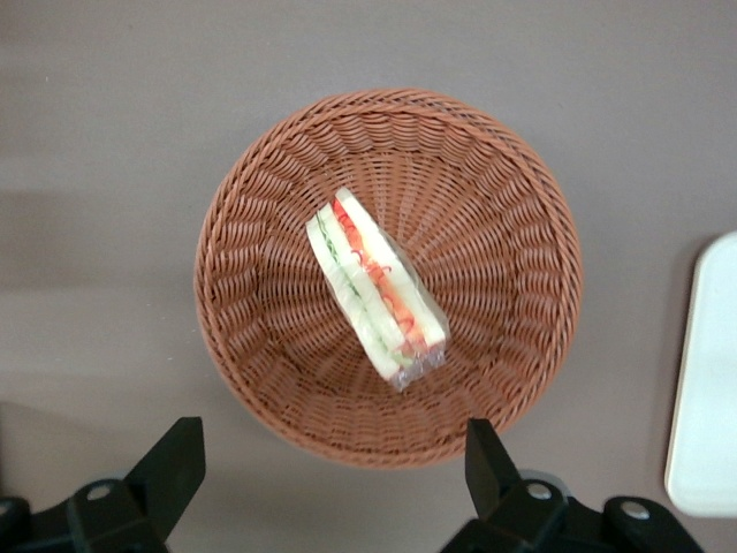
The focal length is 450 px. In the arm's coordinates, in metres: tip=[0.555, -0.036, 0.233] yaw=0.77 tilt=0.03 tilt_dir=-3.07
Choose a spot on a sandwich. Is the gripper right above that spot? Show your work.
Sandwich: at (374, 289)
Spot straight below the gripper: (355, 337)
Gap right in the image ≈ 0.013 m
Gap up in the image ≈ 0.028 m
Image right, in the arm's axes = (cos(yaw), sin(yaw)) = (cos(0.77), sin(0.77)) = (0.718, 0.696)
Image up, in the arm's axes = (-sin(yaw), cos(yaw)) = (-0.696, 0.718)
Move = gap right · image right + gap up · image up = 0.013 · (0.718, 0.696) + 0.028 · (-0.696, 0.718) = (-0.010, 0.029) m
Target = tip + move = (0.555, -0.036) + (-0.010, 0.029) = (0.545, -0.007) m
Distance to move = √((-0.010)² + 0.029²) = 0.031 m
Lined up (within 0.02 m)? 0.031 ≥ 0.02, so no
